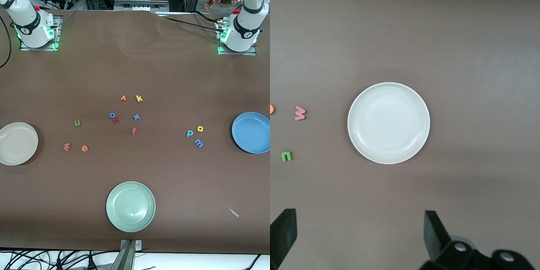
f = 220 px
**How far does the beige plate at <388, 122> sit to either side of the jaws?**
1.7 inches right or so.

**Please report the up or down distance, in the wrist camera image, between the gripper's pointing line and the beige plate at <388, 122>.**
Looks like 1.9 inches up.

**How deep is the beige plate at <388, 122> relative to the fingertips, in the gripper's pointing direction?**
Close to 15.2 inches.

